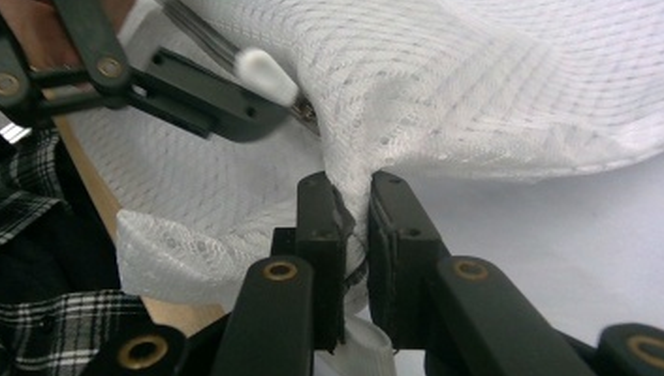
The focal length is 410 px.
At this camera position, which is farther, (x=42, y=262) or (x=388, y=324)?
(x=42, y=262)

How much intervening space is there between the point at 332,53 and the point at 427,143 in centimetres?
3.9

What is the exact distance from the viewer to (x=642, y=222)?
162mm

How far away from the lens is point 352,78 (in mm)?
113

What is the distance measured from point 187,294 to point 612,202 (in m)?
0.164

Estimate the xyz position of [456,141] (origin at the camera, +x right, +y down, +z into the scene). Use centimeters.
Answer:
(3.8, -1.4, 12.6)

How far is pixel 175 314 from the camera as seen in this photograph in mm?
169

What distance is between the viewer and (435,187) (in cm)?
18.4

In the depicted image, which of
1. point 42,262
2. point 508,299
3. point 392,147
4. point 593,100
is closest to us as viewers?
point 508,299

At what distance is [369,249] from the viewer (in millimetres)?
94

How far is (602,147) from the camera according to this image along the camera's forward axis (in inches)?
6.15

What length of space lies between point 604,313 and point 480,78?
0.315 ft

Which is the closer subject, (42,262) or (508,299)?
(508,299)

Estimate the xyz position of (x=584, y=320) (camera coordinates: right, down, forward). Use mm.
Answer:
(91, 48, 151)

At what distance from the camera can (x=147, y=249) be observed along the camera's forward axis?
0.114 meters

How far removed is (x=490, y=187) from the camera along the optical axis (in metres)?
0.181

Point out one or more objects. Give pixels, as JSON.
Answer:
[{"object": "mesh", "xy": [480, 61]}]

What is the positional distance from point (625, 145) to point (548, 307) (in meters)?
0.068
